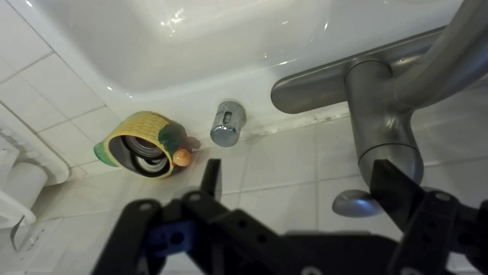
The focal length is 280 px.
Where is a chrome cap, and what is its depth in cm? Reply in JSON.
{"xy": [227, 123], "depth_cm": 38.9}
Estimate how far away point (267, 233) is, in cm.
8.8
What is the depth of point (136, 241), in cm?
8.9
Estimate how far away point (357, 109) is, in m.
0.285
